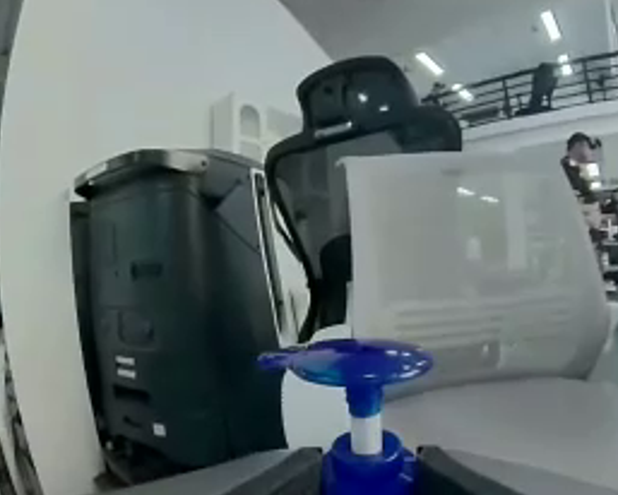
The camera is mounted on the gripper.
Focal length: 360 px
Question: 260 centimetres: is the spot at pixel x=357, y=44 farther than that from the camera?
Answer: yes

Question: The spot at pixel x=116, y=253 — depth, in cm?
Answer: around 105.7 centimetres

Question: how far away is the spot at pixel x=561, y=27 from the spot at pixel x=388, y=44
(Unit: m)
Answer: around 3.087 metres

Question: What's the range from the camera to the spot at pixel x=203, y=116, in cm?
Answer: around 248.1 centimetres

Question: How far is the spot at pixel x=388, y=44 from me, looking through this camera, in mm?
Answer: around 6136 millimetres

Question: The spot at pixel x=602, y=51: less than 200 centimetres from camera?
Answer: no

